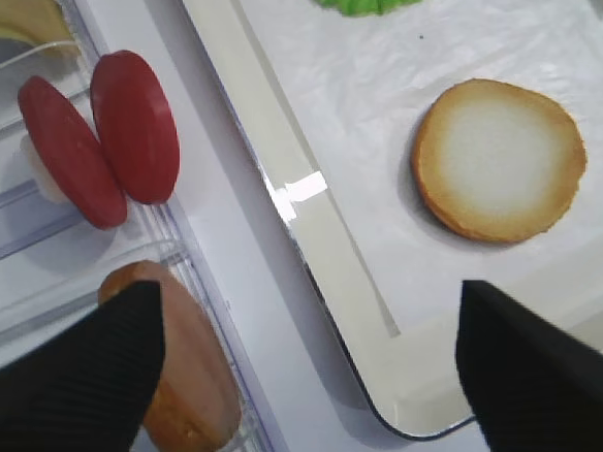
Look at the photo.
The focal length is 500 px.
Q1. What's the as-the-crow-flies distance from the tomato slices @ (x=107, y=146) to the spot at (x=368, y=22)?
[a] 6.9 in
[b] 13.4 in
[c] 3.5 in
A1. [a] 6.9 in

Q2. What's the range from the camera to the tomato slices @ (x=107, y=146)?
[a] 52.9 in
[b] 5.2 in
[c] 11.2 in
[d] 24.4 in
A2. [c] 11.2 in

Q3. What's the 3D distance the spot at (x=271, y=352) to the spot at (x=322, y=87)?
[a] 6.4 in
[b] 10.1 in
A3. [a] 6.4 in

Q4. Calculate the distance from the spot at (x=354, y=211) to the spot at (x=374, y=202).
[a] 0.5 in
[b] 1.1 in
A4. [a] 0.5 in

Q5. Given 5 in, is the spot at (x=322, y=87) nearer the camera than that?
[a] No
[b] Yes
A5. [a] No

